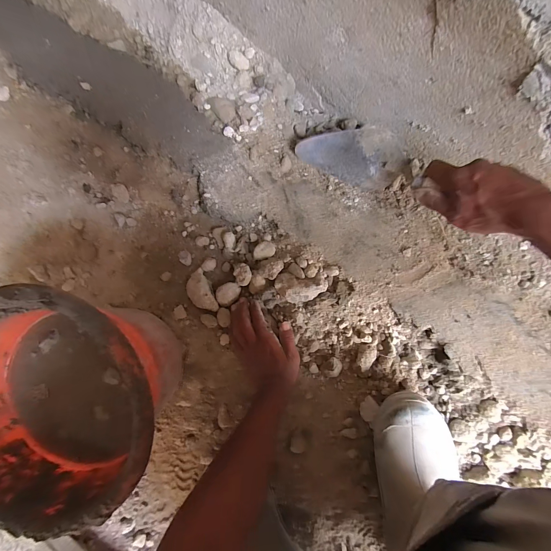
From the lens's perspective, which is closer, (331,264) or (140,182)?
(331,264)

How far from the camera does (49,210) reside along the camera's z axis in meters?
0.54

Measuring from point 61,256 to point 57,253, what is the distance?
0.036 feet

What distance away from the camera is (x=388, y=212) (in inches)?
17.70

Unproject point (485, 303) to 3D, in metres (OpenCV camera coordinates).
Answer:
(0.316, 0.042, 0.425)

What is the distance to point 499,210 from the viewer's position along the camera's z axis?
29.7cm

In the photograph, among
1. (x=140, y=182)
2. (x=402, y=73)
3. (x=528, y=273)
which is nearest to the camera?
(x=402, y=73)

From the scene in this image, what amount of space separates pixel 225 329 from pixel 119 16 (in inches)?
24.00

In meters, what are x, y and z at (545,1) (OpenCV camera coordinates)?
(0.211, -0.215, 0.221)

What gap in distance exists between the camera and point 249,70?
47.9 cm

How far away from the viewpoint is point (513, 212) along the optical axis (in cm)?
28.8

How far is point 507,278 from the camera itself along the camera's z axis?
44.1cm

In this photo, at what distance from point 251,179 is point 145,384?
1.109 ft

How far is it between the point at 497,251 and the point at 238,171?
434mm

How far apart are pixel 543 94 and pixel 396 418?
0.41 m

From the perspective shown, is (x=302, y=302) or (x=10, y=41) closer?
(x=302, y=302)

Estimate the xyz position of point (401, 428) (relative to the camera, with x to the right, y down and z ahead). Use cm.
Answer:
(17.8, 21.6, 39.8)

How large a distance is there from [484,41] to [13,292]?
542 millimetres

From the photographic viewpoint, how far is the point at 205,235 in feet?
1.65

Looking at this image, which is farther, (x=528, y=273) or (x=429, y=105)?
(x=528, y=273)

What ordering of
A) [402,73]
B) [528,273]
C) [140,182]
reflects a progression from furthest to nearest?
[140,182], [528,273], [402,73]

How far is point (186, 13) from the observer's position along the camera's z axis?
18.16 inches

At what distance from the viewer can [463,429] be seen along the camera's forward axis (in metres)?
0.42
